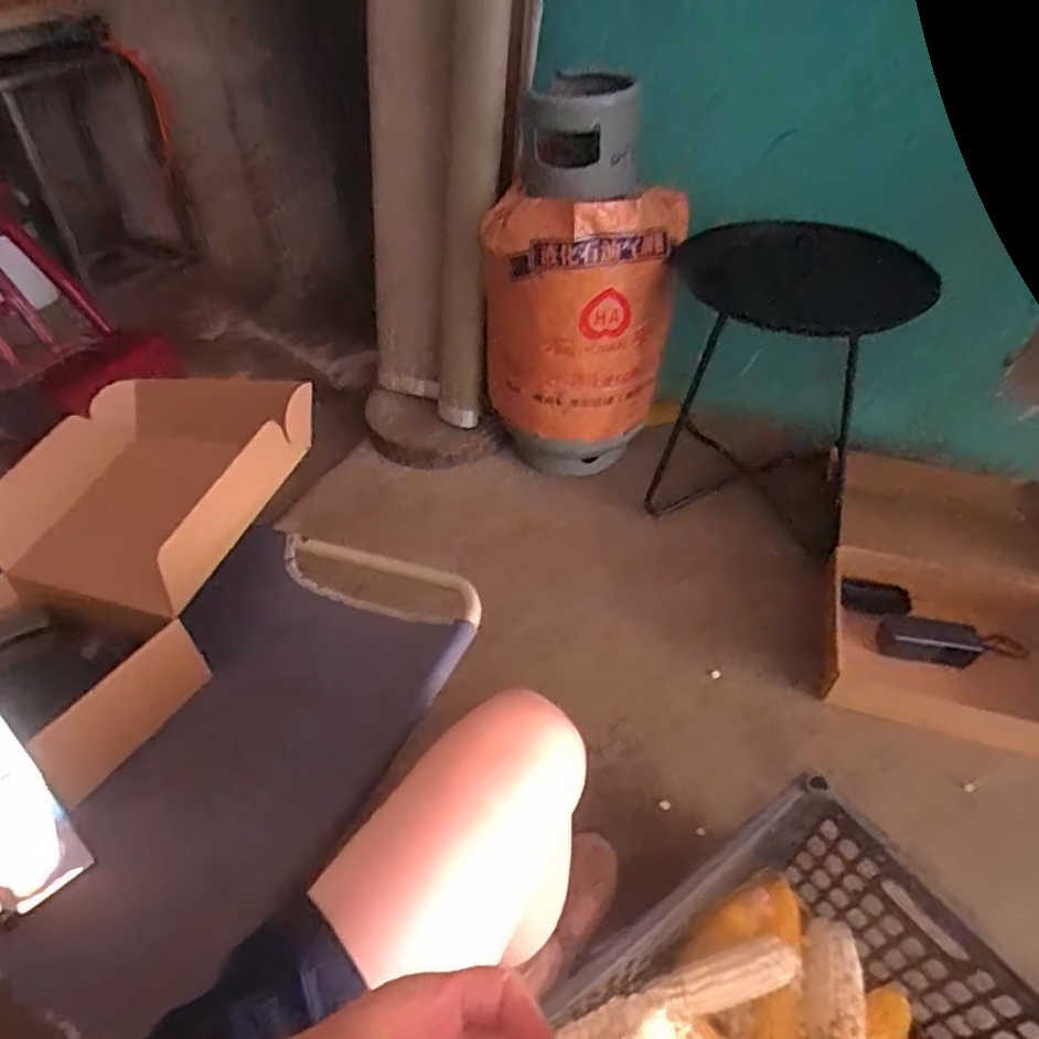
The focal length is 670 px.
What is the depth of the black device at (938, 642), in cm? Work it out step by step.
Edge pixels: (876, 633), (986, 649)
Physical size ~ 17.3 cm
Size in the image = sqrt((986 - 876)**2 + (649 - 633)**2) = 111 px
Distance = focal length * physical size / size in the image = 670 * 17.3 / 111 = 104.4 cm
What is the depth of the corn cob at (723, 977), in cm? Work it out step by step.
Edge pixels: (660, 1004), (799, 954)
Physical size ~ 14.9 cm
Size in the image = sqrt((799 - 660)**2 + (1004 - 954)**2) = 148 px
Distance = focal length * physical size / size in the image = 670 * 14.9 / 148 = 67.5 cm
